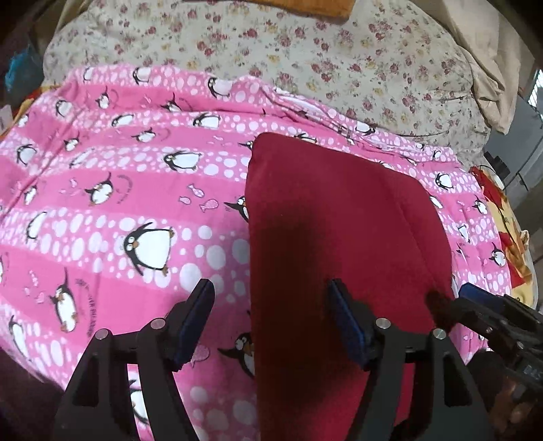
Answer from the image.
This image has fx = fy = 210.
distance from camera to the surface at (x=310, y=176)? 162 millimetres
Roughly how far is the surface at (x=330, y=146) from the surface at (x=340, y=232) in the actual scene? 296 millimetres
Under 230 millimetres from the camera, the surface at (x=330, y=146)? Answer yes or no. no
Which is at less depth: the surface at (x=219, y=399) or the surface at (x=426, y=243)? the surface at (x=219, y=399)
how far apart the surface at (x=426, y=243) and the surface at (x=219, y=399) 215 millimetres
